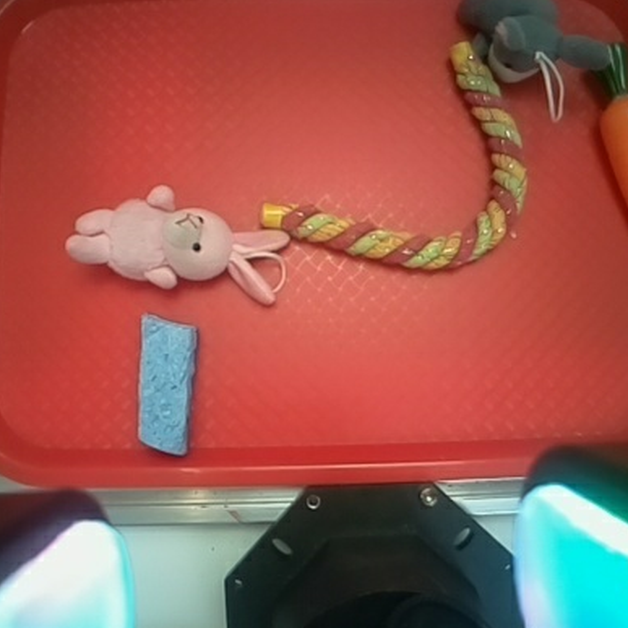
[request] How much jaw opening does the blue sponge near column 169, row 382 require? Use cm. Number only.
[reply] 2.9
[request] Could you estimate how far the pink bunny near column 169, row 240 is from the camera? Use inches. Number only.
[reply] 11.1
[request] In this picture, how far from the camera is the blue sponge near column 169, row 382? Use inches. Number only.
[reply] 11.1
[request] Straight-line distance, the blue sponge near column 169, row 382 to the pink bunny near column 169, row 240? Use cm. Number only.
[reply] 7.5
